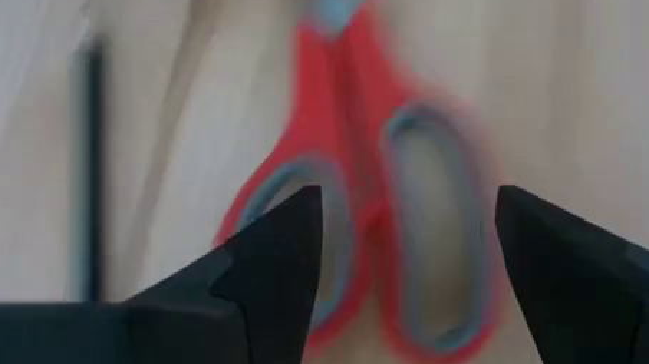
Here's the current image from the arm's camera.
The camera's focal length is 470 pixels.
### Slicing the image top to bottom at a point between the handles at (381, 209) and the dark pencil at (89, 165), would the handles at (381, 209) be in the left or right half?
Right.

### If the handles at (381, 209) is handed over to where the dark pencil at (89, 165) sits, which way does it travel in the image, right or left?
Left.

